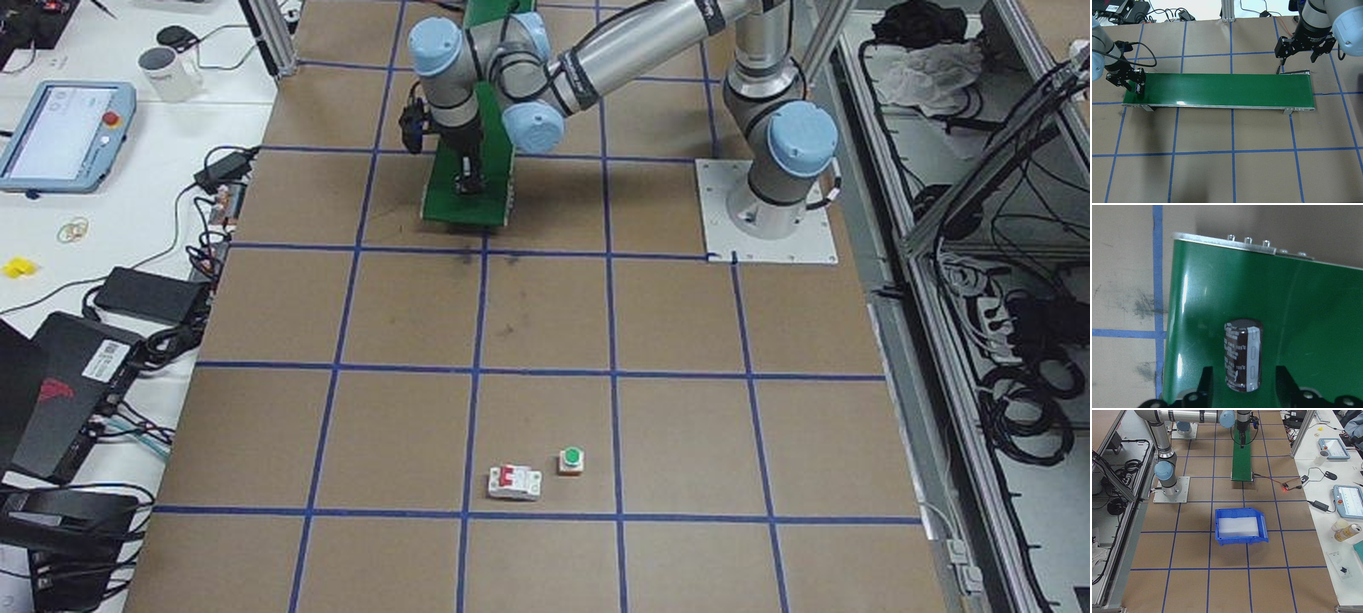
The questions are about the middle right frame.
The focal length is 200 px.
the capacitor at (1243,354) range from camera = 15.8 centimetres
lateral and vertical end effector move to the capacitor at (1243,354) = 0.0 centimetres left / 1.9 centimetres up
